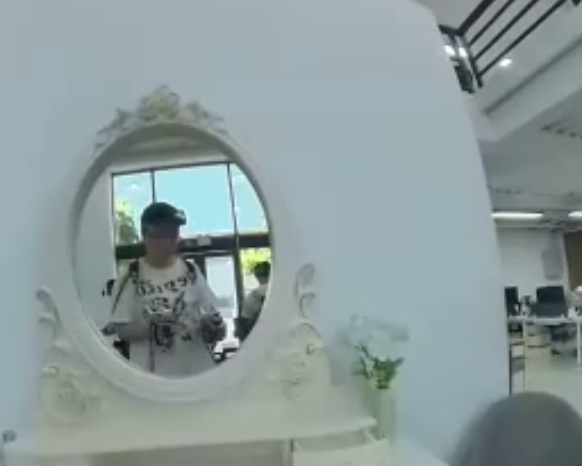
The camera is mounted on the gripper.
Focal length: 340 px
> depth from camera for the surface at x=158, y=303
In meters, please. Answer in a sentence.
The surface at x=158, y=303 is at a depth of 0.705 m.
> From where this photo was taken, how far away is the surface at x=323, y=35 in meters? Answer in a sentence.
Along the camera's viewing axis, the surface at x=323, y=35 is 0.981 m out.
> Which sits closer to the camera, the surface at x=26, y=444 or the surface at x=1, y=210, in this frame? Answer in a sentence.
Comparing the surface at x=26, y=444 with the surface at x=1, y=210, the nearer to the camera is the surface at x=26, y=444.
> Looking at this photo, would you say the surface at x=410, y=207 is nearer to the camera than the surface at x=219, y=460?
No
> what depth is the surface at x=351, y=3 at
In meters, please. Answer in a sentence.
In camera coordinates, the surface at x=351, y=3 has a depth of 1.054 m.
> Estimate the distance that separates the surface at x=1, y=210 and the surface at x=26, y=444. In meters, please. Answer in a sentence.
The vector from the surface at x=1, y=210 to the surface at x=26, y=444 has a length of 0.553 m.
